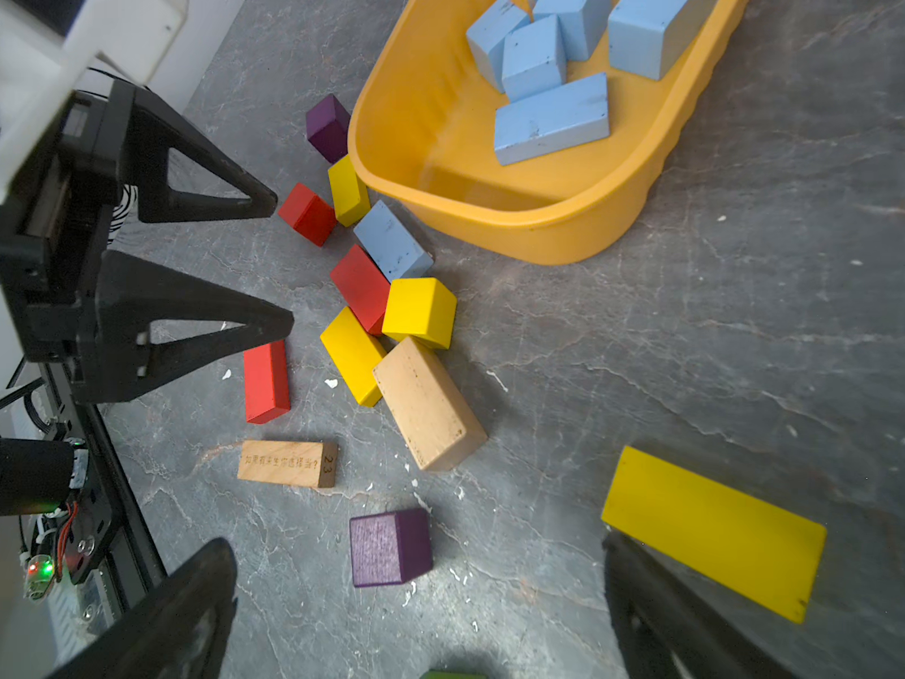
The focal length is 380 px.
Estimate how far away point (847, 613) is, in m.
0.124
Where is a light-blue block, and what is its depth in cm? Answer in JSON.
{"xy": [653, 29], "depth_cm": 17.9}
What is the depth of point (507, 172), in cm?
23.3
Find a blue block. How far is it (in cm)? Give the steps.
Location: (559, 119)
Edge pixels: (544, 92), (561, 149)
Apparent span = √((561 − 544)² + (149 − 92)²) = 59 px
True span ≈ 3.2 cm
Distance = focal length × true span ÷ apparent span = 380 × 3.2 ÷ 59 = 20.6 cm
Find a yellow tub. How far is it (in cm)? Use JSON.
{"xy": [570, 215], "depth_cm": 14.0}
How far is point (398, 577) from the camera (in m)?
0.170
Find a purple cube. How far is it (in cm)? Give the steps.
Location: (389, 538)
Edge pixels: (351, 551), (429, 544)
Apparent span = √((429 − 351)² + (551 − 544)²) = 78 px
True span ≈ 3.9 cm
Distance = focal length × true span ÷ apparent span = 380 × 3.9 ÷ 78 = 19.0 cm
